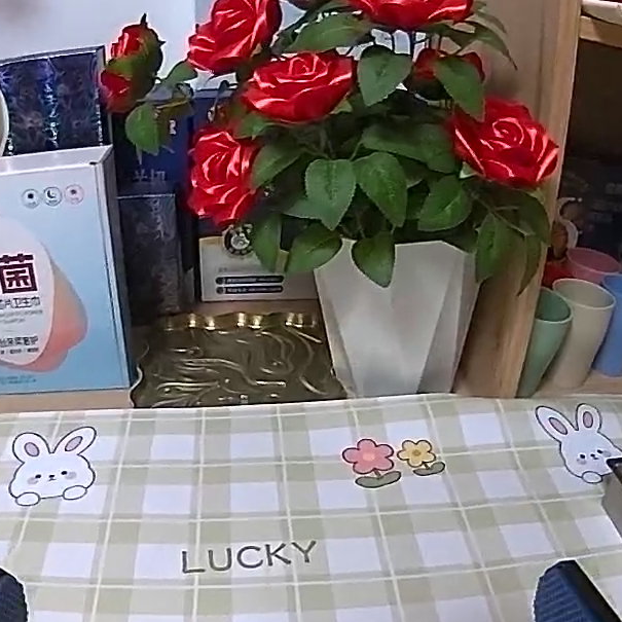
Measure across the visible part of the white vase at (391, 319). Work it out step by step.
Physical span ~ 13.3 cm
Edges: (324, 321), (471, 317)
Span in pixels = sqrt((471 - 324)**2 + (321 - 317)**2) = 147 px
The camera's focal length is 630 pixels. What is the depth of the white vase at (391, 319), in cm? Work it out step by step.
Depth = focal length * physical span / span in pixels = 630 * 13.3 / 147 = 57.0 cm
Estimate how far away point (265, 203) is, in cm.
44.6
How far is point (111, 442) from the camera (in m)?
0.52
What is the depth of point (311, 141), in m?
0.41
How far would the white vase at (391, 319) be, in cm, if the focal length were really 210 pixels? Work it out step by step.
Depth = focal length * physical span / span in pixels = 210 * 13.3 / 147 = 19.0 cm
